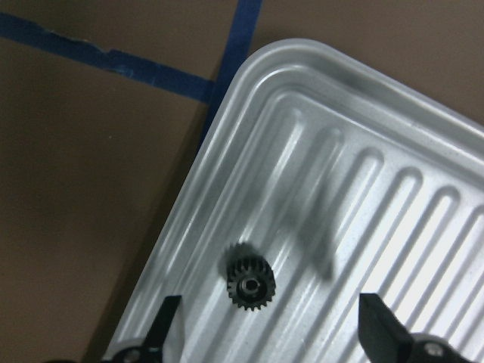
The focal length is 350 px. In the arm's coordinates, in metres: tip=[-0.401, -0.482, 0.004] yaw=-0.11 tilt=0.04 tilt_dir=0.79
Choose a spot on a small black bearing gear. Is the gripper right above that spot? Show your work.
Small black bearing gear: pixel (251, 283)
Where the gripper would land: (269, 308)
Offset right in the image ≈ -0.008 m
Offset up in the image ≈ 0.010 m
Image right, in the arm's axes = (cos(yaw), sin(yaw)) = (cos(-0.11), sin(-0.11)) = (0.994, -0.110)
Image up, in the arm's axes = (-sin(yaw), cos(yaw)) = (0.110, 0.994)
Move = offset right × image right + offset up × image up = -0.008 × (0.994, -0.110) + 0.010 × (0.110, 0.994) = (-0.007, 0.011) m
Goal = tip + move = (-0.401, -0.482) + (-0.007, 0.011) = (-0.408, -0.471) m
Distance to move = √((-0.007)² + 0.011²) = 0.013 m
Lined up (within 0.02 m)? 0.013 < 0.02, so yes
